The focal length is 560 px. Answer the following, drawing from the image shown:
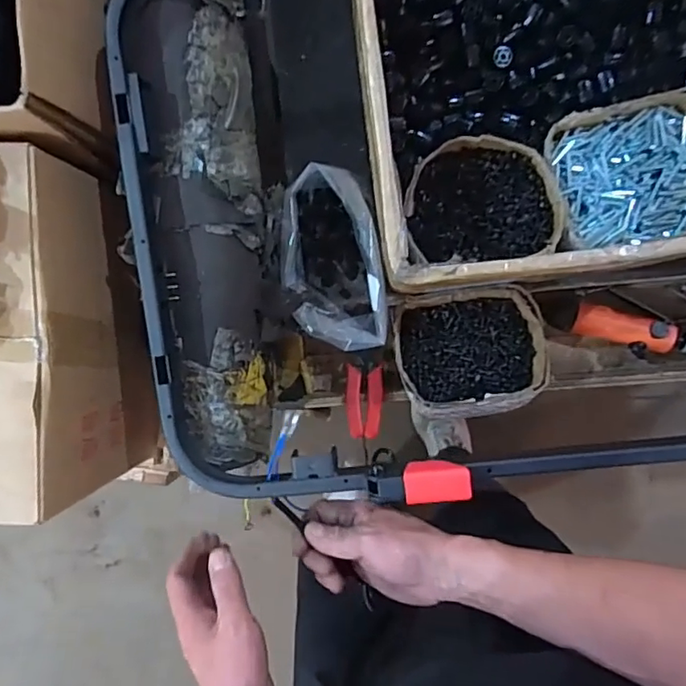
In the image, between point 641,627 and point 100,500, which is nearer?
point 641,627

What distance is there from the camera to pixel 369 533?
1.604 ft

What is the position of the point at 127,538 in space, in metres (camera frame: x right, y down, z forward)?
(-0.596, 0.540, 1.490)

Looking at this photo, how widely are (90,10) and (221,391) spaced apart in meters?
0.391

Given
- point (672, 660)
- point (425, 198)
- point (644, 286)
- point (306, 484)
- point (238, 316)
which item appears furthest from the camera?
point (644, 286)

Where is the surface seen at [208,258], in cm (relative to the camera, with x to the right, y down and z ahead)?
(-13.2, -8.2, 54.0)

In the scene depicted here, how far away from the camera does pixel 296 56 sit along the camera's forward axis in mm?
732

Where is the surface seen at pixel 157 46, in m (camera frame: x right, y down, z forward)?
(-0.173, -0.274, 0.516)

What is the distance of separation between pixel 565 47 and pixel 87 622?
1694mm

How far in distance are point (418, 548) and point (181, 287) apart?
325mm

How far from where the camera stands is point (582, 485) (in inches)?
54.73

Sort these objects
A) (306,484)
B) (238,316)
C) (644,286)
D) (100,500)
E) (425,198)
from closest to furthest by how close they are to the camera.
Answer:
(306,484) < (238,316) < (425,198) < (644,286) < (100,500)

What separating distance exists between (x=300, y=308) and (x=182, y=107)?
0.805 ft

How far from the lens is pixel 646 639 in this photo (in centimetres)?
39.2

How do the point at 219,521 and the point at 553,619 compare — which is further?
the point at 219,521

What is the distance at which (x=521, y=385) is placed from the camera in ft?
2.199

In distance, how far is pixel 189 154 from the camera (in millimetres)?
527

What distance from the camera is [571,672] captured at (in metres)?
0.420

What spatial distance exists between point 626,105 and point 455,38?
0.643 ft

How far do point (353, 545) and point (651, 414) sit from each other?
122.8 cm

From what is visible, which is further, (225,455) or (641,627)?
(225,455)

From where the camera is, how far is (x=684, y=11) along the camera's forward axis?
59.8 centimetres

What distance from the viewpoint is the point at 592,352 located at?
0.749m
